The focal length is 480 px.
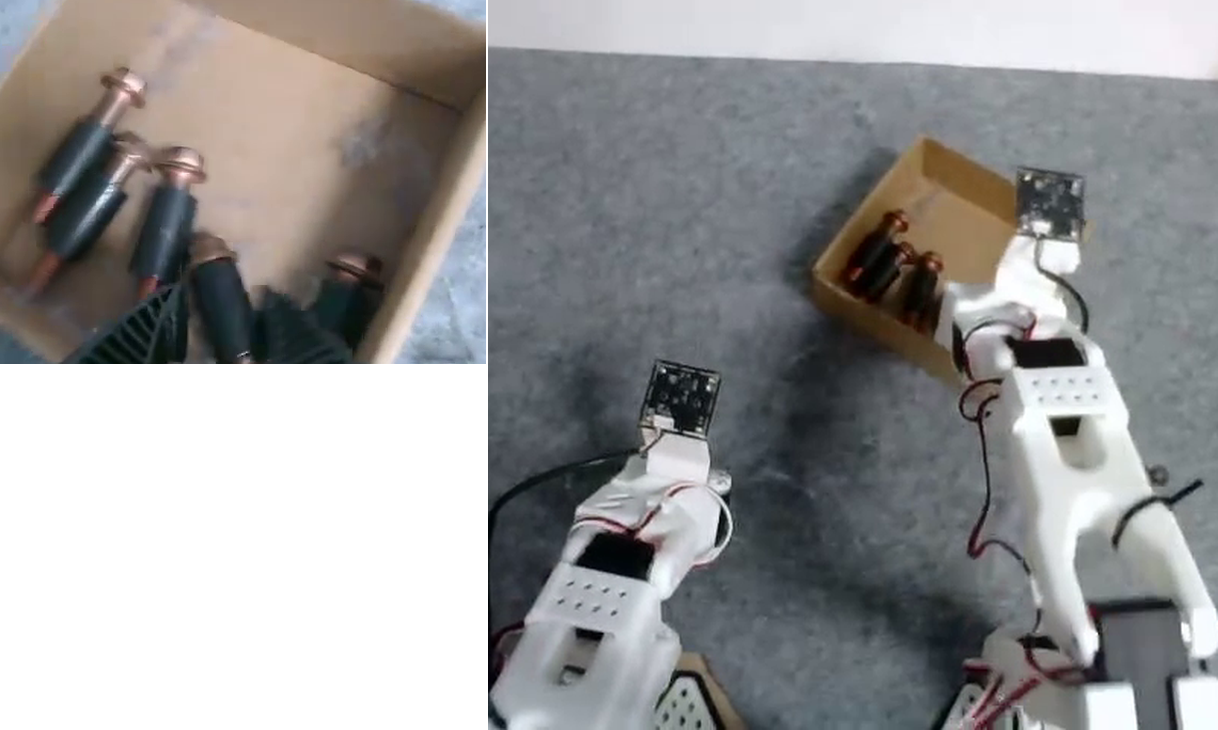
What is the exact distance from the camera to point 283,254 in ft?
0.641

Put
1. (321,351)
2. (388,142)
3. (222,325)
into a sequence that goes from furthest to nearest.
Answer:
(388,142), (222,325), (321,351)

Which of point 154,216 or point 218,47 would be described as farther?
point 218,47

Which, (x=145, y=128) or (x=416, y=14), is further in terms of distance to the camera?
(x=145, y=128)

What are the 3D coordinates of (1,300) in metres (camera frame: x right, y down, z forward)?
(-0.086, 0.042, 0.169)

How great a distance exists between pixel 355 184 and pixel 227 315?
0.253ft

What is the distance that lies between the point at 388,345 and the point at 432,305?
6.1cm

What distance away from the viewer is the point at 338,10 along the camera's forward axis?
0.195 meters

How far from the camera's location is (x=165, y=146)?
220mm

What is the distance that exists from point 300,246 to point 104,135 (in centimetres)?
9.5

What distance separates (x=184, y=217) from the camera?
0.192 meters

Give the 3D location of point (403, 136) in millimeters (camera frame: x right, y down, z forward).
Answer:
(68, -19, 208)

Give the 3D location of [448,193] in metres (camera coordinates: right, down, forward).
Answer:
(0.065, 0.004, 0.154)

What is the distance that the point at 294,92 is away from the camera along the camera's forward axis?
22.3cm

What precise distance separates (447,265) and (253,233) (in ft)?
0.251

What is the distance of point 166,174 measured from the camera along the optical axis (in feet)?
0.654

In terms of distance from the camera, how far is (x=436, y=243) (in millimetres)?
140

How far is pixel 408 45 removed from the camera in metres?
0.192

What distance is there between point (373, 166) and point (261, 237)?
0.056m

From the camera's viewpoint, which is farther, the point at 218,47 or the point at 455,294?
the point at 218,47

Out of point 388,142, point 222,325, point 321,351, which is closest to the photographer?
point 321,351

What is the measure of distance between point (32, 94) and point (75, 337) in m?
0.095

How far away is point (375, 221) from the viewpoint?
0.196m
